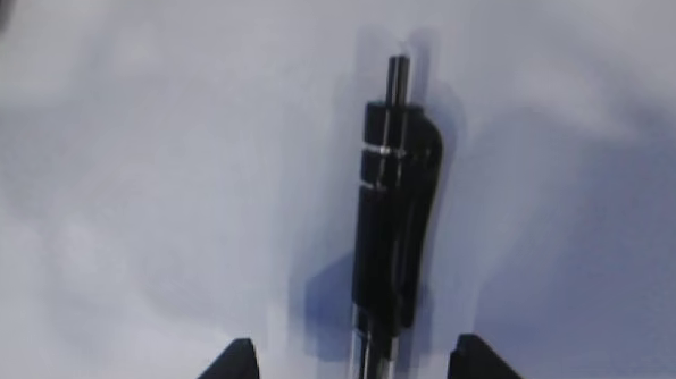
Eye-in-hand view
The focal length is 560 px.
> The black pen at <403, 144>: how far above or below the gripper axis, as the wrist camera sees it (millimeters)?
45 mm up
> The black pen at <403, 144> sideways from the fingers: how far (millimeters)?
11 mm right
> Please report the distance between the lens and the black pen at <403, 144>. Report lengths in millimeters.
107 mm
